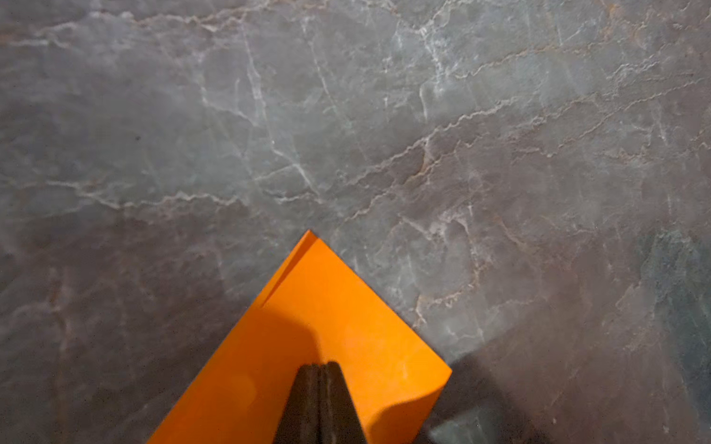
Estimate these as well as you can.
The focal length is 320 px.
As the crow flies, the paper located at 310,308 to the surface at 360,36 is 9.4 cm.
Relative to the camera, the paper located at 310,308 sits at a depth of 10.2 cm.
Relative to the camera, the surface at 279,138 sits at a depth of 10.0 cm.
In camera coordinates, the surface at 631,47 has a depth of 21.4 cm.
The camera sees the surface at 497,247 at a depth of 14.6 cm.
The estimated depth of the surface at 213,17 from the camera is 9.0 cm.
The range from the camera to the surface at 335,167 is 10.9 cm.
The surface at 360,36 lies at roughly 11.6 cm from the camera.
